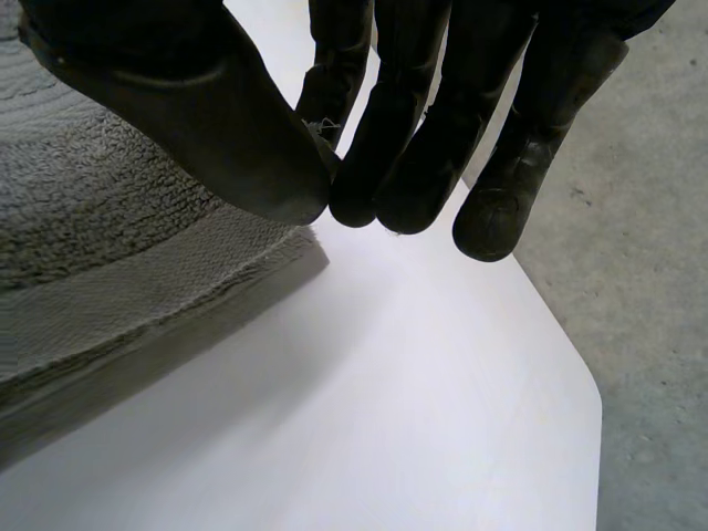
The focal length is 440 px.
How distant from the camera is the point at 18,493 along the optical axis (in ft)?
0.41

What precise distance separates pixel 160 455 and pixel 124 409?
0.069 ft

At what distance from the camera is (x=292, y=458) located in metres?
0.19

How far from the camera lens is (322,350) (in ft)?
0.78

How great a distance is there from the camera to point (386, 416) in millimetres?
247

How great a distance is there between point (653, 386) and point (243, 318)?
1.824 feet

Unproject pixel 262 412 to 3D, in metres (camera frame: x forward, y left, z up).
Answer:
(0.193, 0.039, -0.067)

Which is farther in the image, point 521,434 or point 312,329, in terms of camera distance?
point 521,434

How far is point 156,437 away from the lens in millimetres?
157

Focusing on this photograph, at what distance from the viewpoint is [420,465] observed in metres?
0.25

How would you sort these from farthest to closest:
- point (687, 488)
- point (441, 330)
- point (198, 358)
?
point (687, 488)
point (441, 330)
point (198, 358)

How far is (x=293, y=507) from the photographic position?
182 millimetres

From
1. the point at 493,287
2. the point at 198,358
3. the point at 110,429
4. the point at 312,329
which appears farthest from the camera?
the point at 493,287

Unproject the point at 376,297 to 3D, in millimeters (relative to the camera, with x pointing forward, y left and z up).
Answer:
(296, -18, -24)

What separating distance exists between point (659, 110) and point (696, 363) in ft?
0.97

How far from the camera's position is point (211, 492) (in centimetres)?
16.2

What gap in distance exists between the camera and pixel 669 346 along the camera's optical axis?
0.52 meters

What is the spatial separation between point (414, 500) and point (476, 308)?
0.21 meters

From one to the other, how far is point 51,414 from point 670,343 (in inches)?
24.15

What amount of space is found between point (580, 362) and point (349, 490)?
18.13 inches

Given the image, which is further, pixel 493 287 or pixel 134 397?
pixel 493 287

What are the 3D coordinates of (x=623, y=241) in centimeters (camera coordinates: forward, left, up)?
(51.4, -32.5, 2.4)

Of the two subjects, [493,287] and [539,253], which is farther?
[539,253]
